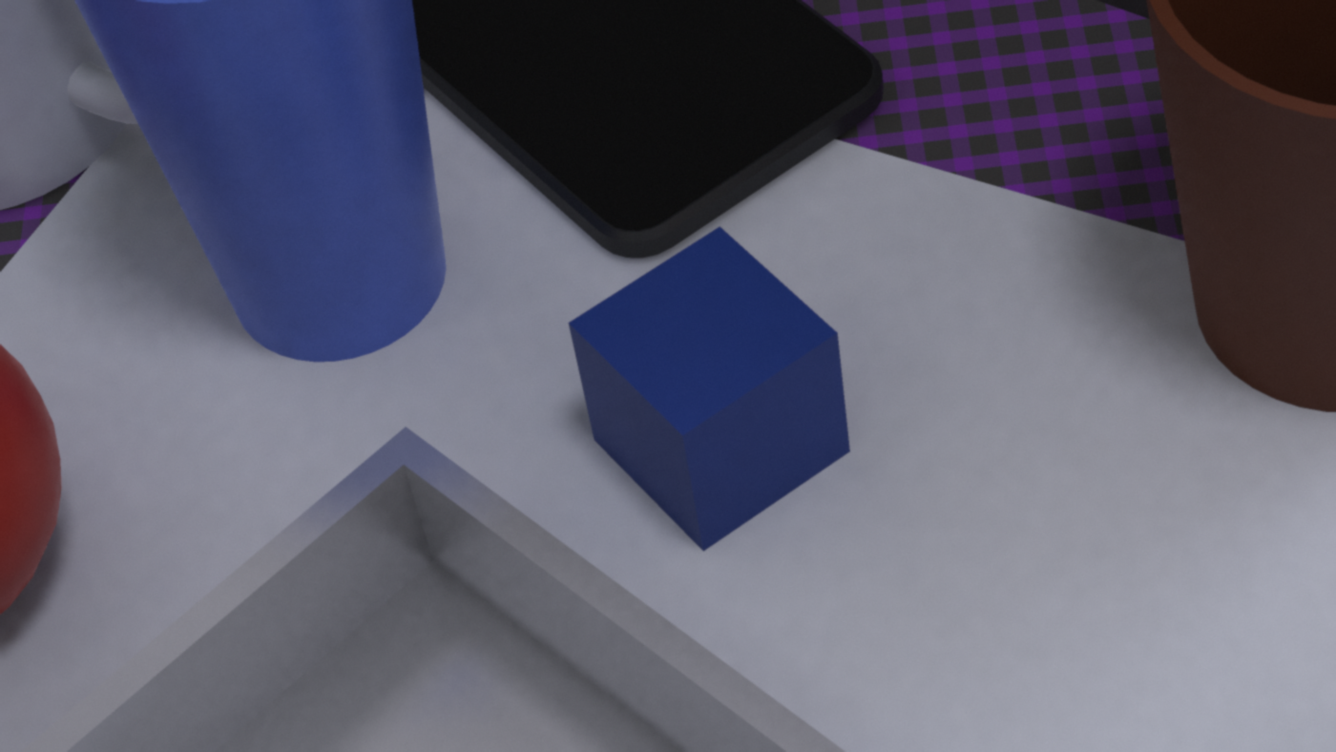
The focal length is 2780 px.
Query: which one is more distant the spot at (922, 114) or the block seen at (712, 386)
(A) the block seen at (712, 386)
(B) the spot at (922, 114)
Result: B
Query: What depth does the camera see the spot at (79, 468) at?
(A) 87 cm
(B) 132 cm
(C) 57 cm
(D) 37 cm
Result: C
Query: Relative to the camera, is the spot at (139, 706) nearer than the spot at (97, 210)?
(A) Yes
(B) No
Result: A
